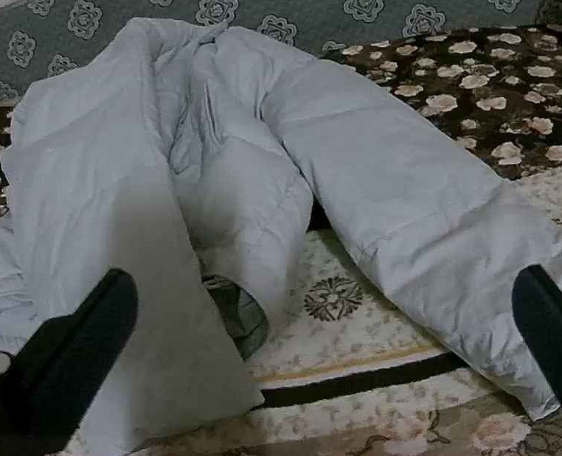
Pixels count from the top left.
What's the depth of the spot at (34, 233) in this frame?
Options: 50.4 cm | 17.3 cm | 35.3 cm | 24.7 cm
35.3 cm
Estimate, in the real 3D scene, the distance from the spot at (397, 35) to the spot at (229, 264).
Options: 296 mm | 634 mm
634 mm
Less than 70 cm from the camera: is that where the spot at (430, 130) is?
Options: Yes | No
Yes
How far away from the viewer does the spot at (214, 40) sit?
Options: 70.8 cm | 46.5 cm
70.8 cm
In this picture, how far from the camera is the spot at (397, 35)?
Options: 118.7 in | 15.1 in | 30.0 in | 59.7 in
30.0 in
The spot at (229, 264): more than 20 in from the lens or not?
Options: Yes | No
No
